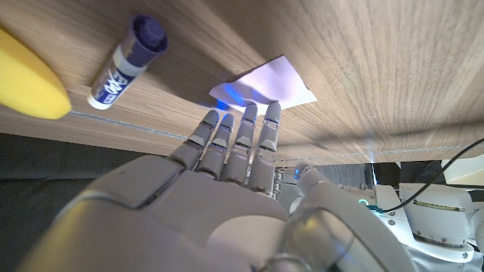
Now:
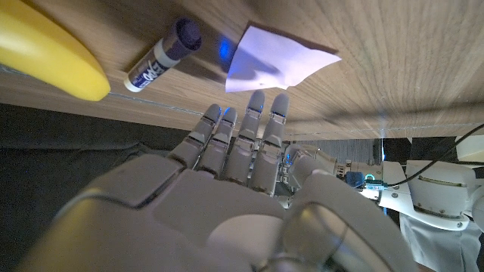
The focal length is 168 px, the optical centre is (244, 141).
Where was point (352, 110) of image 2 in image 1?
[342, 132]
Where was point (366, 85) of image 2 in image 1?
[356, 103]
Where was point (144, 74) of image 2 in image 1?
[106, 86]
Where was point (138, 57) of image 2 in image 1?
[101, 68]
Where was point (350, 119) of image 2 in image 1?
[341, 143]
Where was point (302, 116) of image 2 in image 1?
[292, 139]
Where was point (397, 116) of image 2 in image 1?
[388, 139]
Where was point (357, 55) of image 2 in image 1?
[345, 67]
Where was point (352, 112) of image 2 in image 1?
[342, 134]
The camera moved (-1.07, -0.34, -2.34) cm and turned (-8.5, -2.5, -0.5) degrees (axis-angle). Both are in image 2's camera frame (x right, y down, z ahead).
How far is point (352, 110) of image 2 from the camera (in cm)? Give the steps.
Match in image 1: (342, 132)
Lens distortion: small
Corrected for the turn = (342, 132) rotated by (8.5, 2.5, 0.5) degrees = (354, 107)
Disparity in y = 107 − 110 = -3 px, too small to triangulate
Estimated depth ≈ 28.5 cm
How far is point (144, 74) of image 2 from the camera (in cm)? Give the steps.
Match in image 1: (106, 86)
Lens distortion: small
Corrected for the turn = (106, 86) rotated by (8.5, 2.5, 0.5) degrees = (110, 58)
Disparity in x = 110 − 144 = -34 px
Pixels from centre = 110 − 244 = -134 px
Depth = (focal length × move right − pixels from centre × move ahead) ÷ disparity = (168 × (-1.07) − (-134) × (-2.34)) ÷ (-34) = (-179.76 − 313.56) ÷ (-34) = -493.32 ÷ (-34) = 14.5 cm
